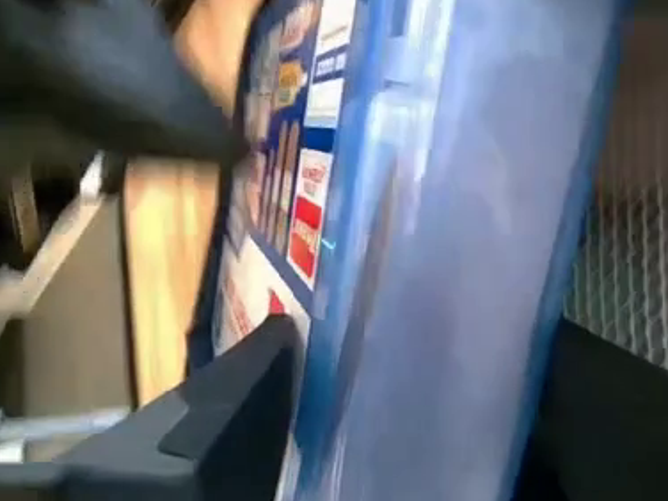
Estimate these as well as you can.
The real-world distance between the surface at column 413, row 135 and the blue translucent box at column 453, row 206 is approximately 1.2 cm.
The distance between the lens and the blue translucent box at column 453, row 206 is 8.1 cm.
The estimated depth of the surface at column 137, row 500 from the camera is 4.6 cm.
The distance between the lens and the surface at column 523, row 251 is 8.3 cm.
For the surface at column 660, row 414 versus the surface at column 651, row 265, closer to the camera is the surface at column 660, row 414.
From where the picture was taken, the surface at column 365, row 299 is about 8.2 cm away.
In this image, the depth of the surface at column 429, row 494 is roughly 8.9 cm.
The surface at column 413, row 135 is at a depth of 7.9 cm.
